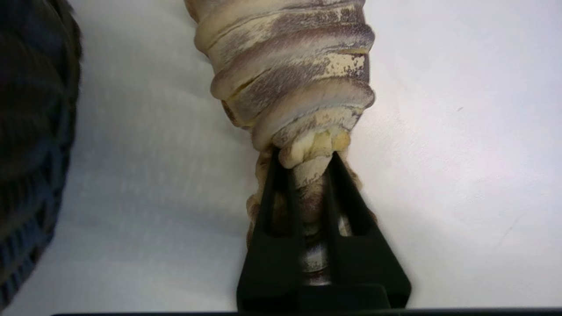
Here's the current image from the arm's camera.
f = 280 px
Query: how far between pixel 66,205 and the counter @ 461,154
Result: The distance of pixel 66,205 from the counter @ 461,154 is about 0.216 m.
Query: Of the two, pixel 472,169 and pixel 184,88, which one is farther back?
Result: Of pixel 472,169 and pixel 184,88, the camera is farther from pixel 472,169.
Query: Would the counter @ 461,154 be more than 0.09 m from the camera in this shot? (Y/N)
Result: Y
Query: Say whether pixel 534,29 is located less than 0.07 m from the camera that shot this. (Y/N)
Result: N
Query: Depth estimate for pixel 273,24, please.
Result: Pixel 273,24 lies at roughly 0.099 m from the camera.
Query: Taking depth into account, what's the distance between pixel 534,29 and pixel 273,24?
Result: Straight-line distance, pixel 534,29 to pixel 273,24: 0.155 m.
